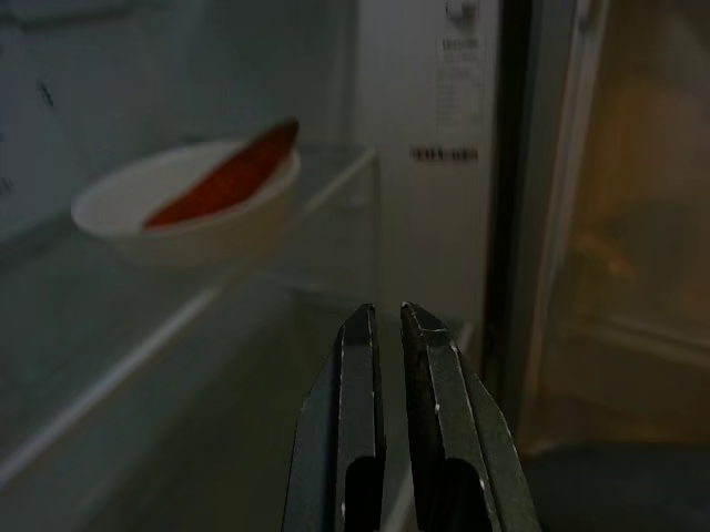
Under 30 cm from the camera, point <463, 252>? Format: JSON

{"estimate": false}

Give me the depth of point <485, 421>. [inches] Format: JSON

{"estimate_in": 2.8}

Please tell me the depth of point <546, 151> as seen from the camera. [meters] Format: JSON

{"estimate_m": 0.389}

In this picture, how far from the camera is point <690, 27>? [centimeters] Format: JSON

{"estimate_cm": 31.9}

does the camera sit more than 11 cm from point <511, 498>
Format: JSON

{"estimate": false}

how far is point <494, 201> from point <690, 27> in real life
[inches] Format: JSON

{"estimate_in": 7.6}

